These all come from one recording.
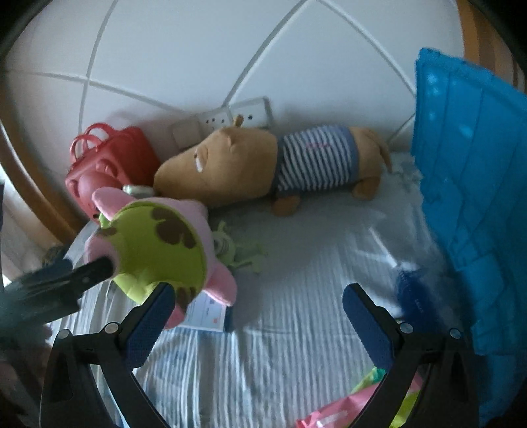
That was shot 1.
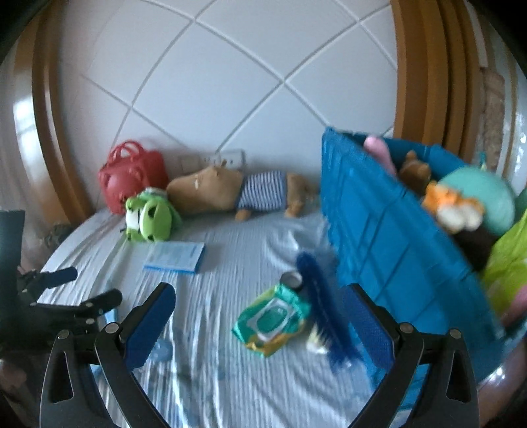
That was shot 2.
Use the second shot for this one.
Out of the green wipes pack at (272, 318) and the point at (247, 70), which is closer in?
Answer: green wipes pack at (272, 318)
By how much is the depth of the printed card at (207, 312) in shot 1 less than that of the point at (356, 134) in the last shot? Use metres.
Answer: 0.188
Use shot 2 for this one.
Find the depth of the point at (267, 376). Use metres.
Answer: 0.282
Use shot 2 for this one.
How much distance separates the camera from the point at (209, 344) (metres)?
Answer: 0.337
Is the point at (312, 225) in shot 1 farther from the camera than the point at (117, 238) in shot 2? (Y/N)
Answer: N
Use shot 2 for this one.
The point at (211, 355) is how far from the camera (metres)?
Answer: 0.318
